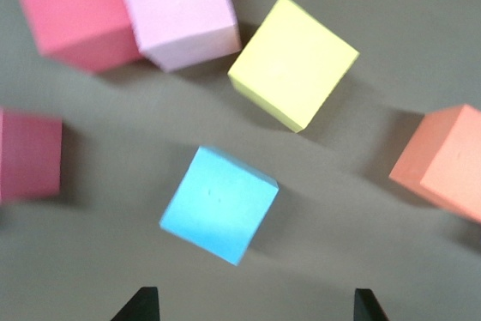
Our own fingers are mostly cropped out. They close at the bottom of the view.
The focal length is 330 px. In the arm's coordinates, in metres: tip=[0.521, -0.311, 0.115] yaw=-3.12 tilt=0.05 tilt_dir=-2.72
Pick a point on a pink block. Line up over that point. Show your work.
Pink block: at (182, 12)
Where the gripper would land: (259, 244)
Offset right in the image: about -0.043 m
Offset up in the image: about 0.167 m
Image right, in the arm's axes = (cos(yaw), sin(yaw)) = (cos(-3.12), sin(-3.12)) = (-1.000, -0.022)
Image up, in the arm's axes = (-sin(yaw), cos(yaw)) = (0.022, -1.000)
Move = offset right * image right + offset up * image up = -0.043 * (-1.000, -0.022) + 0.167 * (0.022, -1.000) = (0.047, -0.166) m
Target = tip + move = (0.521, -0.311) + (0.047, -0.166) = (0.568, -0.477) m
Distance to move = sqrt(0.047^2 + (-0.166)^2) = 0.173 m
Lined up to begin with (within 0.02 m)? 0.173 >= 0.02, so no
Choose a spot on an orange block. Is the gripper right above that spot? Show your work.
Orange block: at (461, 160)
Where the gripper would land: (259, 244)
Offset right in the image: about 0.141 m
Offset up in the image: about 0.069 m
Image right, in the arm's axes = (cos(yaw), sin(yaw)) = (cos(-3.12), sin(-3.12)) = (-1.000, -0.022)
Image up, in the arm's axes = (-sin(yaw), cos(yaw)) = (0.022, -1.000)
Move = offset right * image right + offset up * image up = 0.141 * (-1.000, -0.022) + 0.069 * (0.022, -1.000) = (-0.139, -0.072) m
Target = tip + move = (0.521, -0.311) + (-0.139, -0.072) = (0.382, -0.383) m
Distance to move = sqrt((-0.139)^2 + (-0.072)^2) = 0.157 m
Lined up (within 0.02 m)? 0.157 >= 0.02, so no
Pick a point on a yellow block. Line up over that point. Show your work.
Yellow block: at (292, 63)
Where the gripper would land: (259, 244)
Offset right in the image: about 0.026 m
Offset up in the image: about 0.133 m
Image right, in the arm's axes = (cos(yaw), sin(yaw)) = (cos(-3.12), sin(-3.12)) = (-1.000, -0.022)
Image up, in the arm's axes = (-sin(yaw), cos(yaw)) = (0.022, -1.000)
Move = offset right * image right + offset up * image up = 0.026 * (-1.000, -0.022) + 0.133 * (0.022, -1.000) = (-0.023, -0.134) m
Target = tip + move = (0.521, -0.311) + (-0.023, -0.134) = (0.498, -0.445) m
Distance to move = sqrt((-0.023)^2 + (-0.134)^2) = 0.136 m
Lined up to begin with (within 0.02 m)? 0.136 >= 0.02, so no
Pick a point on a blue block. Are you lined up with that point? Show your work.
Blue block: at (224, 198)
Where the gripper would land: (259, 244)
Offset right in the image: about -0.021 m
Offset up in the image: about 0.047 m
Image right, in the arm's axes = (cos(yaw), sin(yaw)) = (cos(-3.12), sin(-3.12)) = (-1.000, -0.022)
Image up, in the arm's axes = (-sin(yaw), cos(yaw)) = (0.022, -1.000)
Move = offset right * image right + offset up * image up = -0.021 * (-1.000, -0.022) + 0.047 * (0.022, -1.000) = (0.022, -0.047) m
Target = tip + move = (0.521, -0.311) + (0.022, -0.047) = (0.543, -0.358) m
Distance to move = sqrt(0.022^2 + (-0.047)^2) = 0.052 m
Lined up (within 0.02 m)? 0.052 >= 0.02, so no
